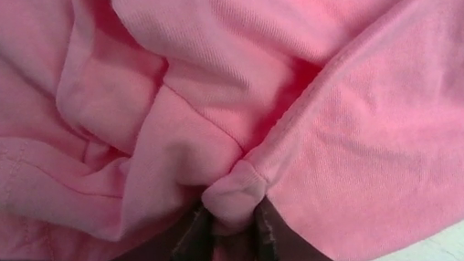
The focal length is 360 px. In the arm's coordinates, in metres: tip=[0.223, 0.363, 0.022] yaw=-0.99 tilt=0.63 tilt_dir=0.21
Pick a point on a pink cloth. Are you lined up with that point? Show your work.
Pink cloth: pixel (347, 81)
Going straight down, the gripper lands at: (234, 204)
Offset right in the picture ≈ 0.039 m
Offset up in the picture ≈ 0.051 m
Picture right, in the arm's axes = (cos(yaw), sin(yaw)) = (cos(-0.99), sin(-0.99)) = (0.549, -0.836)
Picture up, in the arm's axes = (-sin(yaw), cos(yaw)) = (0.836, 0.549)
Move = offset right * picture right + offset up * picture up = 0.039 * (0.549, -0.836) + 0.051 * (0.836, 0.549) = (0.064, -0.005) m
New position = tip + move = (0.223, 0.363) + (0.064, -0.005) = (0.287, 0.358) m
Length of the move = sqrt(0.064^2 + (-0.005)^2) = 0.064 m
Lined up (within 0.02 m)? 0.064 >= 0.02, so no
